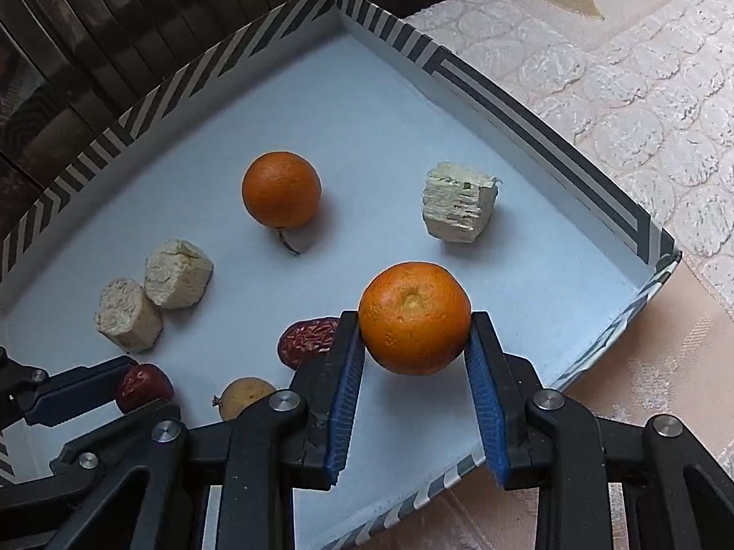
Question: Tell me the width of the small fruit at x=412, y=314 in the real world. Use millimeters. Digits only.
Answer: 32

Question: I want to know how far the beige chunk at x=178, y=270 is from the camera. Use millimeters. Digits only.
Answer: 147

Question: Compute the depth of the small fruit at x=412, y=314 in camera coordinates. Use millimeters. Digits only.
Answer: 106

